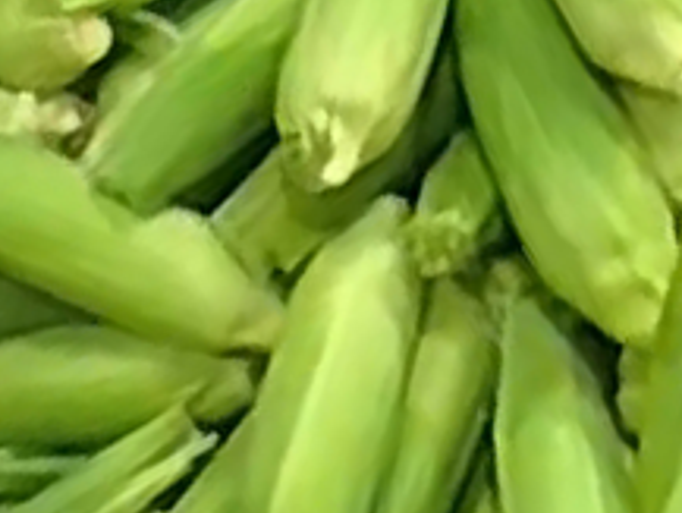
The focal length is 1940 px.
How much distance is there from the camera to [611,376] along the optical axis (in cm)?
86.6

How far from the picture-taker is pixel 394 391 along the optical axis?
33.72 inches

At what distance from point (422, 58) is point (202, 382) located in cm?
18.3

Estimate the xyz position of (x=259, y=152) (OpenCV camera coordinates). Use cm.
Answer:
(-3.7, -4.7, 88.9)

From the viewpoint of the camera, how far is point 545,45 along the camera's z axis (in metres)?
0.852

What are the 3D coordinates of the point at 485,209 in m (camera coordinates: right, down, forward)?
(0.064, -0.021, 0.852)

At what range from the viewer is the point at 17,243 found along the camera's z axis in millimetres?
863

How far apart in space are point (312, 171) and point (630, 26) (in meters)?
0.147

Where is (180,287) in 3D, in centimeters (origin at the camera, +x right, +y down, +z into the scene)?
(-7.1, 1.4, 86.2)

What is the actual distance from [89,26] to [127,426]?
186mm

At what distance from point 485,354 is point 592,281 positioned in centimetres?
7.8

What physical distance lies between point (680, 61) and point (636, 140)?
4.5cm

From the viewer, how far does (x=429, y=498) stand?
0.850 m

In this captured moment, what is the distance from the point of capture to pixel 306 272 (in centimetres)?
86.7

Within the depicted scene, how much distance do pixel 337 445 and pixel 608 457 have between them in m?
0.116

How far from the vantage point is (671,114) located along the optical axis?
0.834 metres

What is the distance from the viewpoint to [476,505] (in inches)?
33.71

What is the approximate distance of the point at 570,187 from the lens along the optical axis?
0.806 metres
